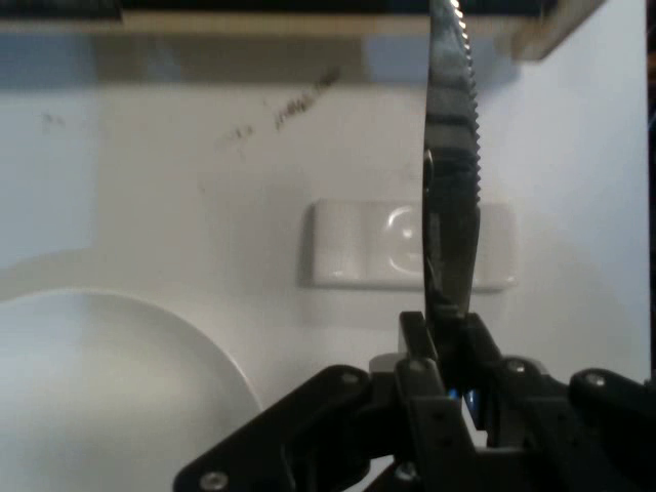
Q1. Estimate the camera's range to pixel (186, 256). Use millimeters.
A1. 303 millimetres

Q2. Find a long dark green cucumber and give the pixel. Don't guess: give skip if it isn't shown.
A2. skip

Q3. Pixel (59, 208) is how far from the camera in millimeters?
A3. 301 millimetres

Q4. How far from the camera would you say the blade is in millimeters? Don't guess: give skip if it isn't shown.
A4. 175 millimetres

